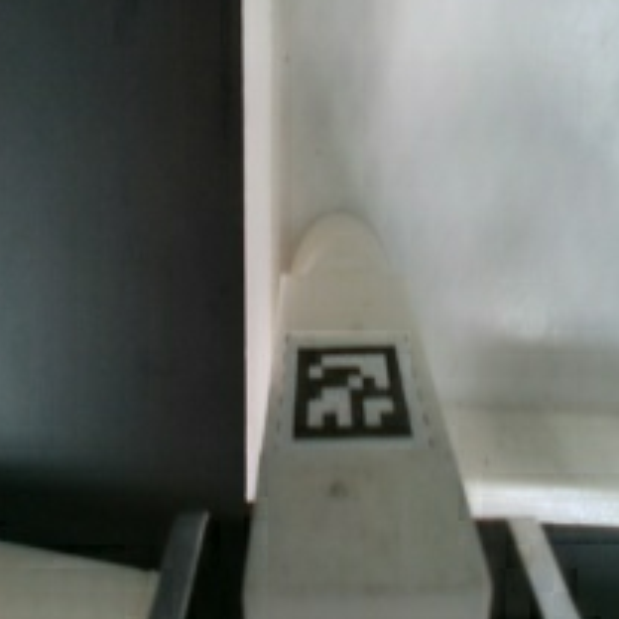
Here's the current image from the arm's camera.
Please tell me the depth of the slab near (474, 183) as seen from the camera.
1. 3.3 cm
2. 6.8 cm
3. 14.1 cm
3.

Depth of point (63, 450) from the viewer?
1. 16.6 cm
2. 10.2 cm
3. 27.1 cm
1.

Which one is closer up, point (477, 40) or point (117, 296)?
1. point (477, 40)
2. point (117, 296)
1.

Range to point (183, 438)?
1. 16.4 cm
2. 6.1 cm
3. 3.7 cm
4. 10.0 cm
1.

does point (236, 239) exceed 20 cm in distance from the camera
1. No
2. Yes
1.

